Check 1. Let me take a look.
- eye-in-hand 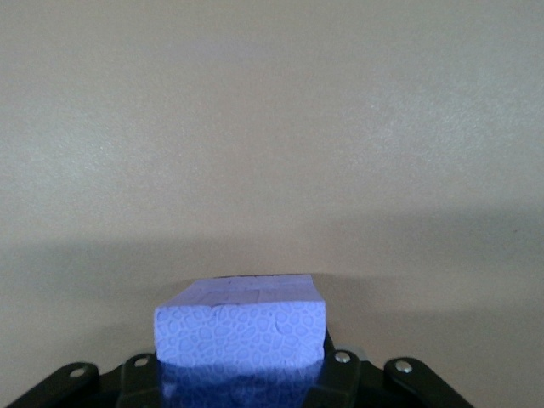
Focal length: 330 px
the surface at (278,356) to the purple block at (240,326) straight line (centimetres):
1.7
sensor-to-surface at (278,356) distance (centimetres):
11.5
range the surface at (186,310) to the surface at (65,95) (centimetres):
14.3
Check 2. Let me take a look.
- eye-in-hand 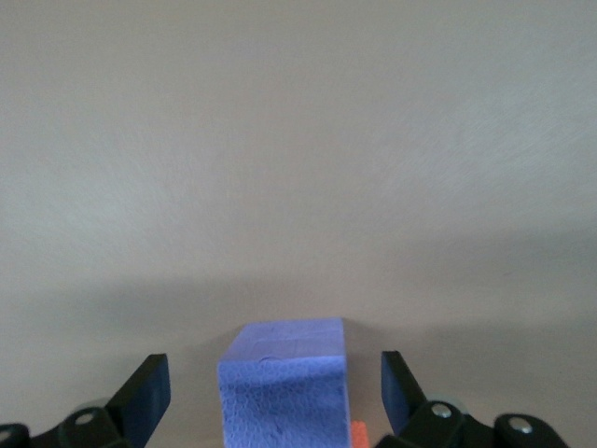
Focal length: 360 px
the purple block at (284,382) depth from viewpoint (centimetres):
14.9
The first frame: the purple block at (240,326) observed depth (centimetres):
11.5
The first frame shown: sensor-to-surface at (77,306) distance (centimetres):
18.3
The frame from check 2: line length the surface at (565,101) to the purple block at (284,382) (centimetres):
21.4
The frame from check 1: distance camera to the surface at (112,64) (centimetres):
17.6
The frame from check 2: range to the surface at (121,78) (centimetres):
22.5
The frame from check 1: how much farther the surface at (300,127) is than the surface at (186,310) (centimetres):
5.9
